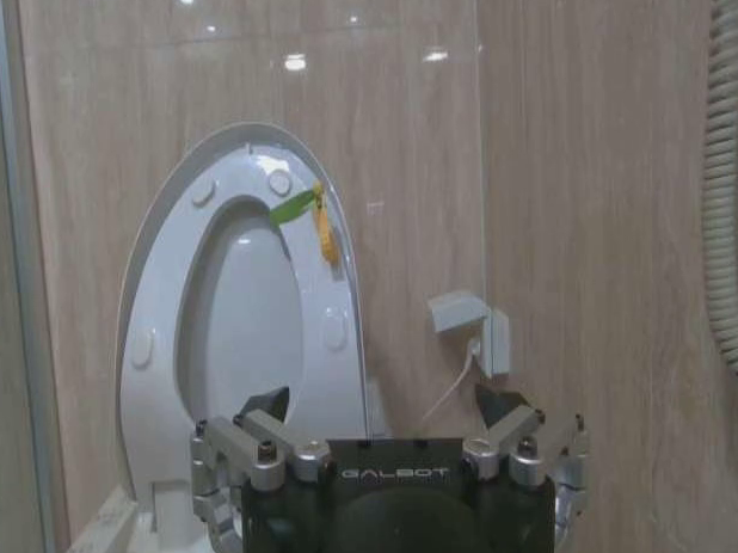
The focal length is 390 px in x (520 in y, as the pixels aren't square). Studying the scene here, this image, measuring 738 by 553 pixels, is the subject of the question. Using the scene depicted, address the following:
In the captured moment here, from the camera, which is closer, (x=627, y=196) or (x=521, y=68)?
(x=627, y=196)

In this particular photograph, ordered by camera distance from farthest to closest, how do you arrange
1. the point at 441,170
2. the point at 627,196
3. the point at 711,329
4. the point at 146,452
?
the point at 441,170
the point at 146,452
the point at 627,196
the point at 711,329

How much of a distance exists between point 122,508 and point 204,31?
0.751 meters

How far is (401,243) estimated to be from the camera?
86.5cm

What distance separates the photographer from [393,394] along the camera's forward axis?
875 mm

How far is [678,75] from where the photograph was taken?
1.093 feet

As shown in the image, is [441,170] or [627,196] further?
[441,170]

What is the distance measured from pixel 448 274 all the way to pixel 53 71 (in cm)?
97.2

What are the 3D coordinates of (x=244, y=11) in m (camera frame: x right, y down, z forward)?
(-0.285, -0.454, 0.882)

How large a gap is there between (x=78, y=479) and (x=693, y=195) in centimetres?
119.3

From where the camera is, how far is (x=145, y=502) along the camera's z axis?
577mm

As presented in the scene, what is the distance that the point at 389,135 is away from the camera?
870 mm

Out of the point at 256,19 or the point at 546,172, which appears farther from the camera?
the point at 256,19

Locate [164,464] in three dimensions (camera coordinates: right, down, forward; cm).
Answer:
(-30.2, 20.7, 56.6)

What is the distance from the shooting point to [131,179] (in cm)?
90.8

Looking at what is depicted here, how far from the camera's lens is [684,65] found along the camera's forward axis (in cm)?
32.5

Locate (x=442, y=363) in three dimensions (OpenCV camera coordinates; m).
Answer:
(0.161, 0.143, 0.852)

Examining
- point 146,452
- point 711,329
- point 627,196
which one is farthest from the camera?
point 146,452

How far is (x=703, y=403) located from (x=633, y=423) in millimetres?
101

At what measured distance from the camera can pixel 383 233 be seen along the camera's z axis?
86.9 cm

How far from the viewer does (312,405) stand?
55.8 centimetres

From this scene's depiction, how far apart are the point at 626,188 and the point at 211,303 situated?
58.9 centimetres

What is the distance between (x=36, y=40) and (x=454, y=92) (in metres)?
0.956
